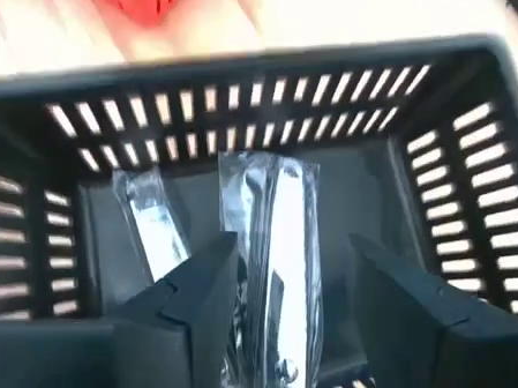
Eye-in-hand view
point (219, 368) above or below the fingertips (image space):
below
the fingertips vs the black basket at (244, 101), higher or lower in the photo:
lower
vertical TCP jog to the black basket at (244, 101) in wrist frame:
4 centimetres up
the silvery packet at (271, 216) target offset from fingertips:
1 centimetre to the left, 0 centimetres up and 2 centimetres forward
